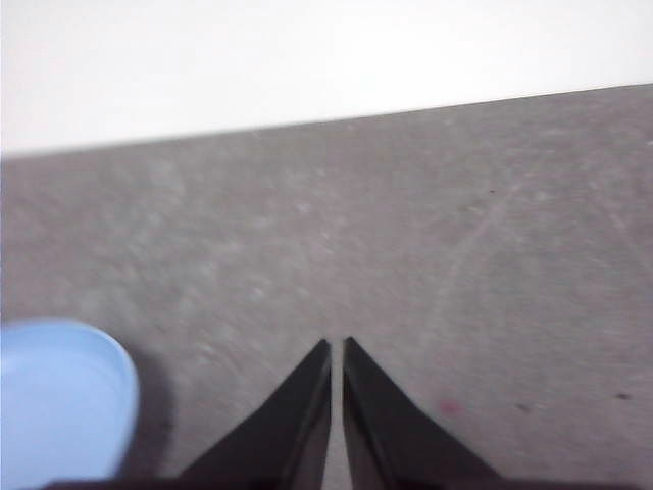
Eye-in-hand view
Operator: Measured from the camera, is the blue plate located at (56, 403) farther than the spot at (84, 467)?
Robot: yep
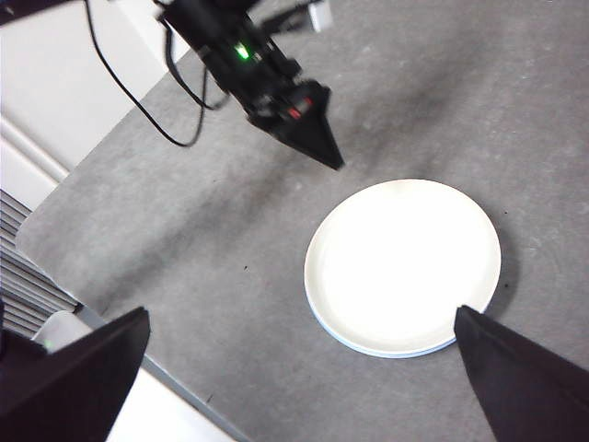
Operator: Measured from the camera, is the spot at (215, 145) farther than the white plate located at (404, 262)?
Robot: yep
